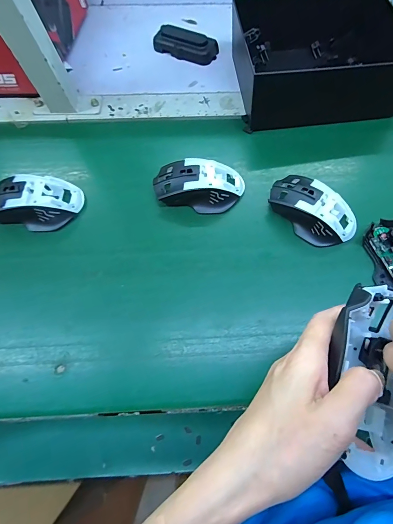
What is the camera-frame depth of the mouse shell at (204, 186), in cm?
39.2
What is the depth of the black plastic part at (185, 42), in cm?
51.3
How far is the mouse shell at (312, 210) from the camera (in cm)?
37.9
